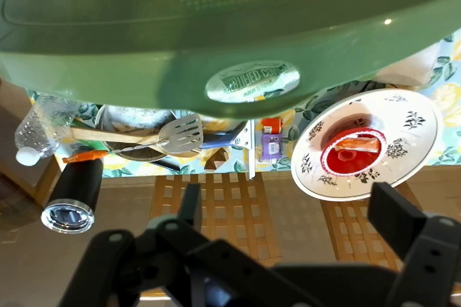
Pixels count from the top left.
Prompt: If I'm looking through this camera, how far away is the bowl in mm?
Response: 724 mm

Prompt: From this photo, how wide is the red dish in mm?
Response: 146 mm

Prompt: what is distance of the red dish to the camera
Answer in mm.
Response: 749 mm

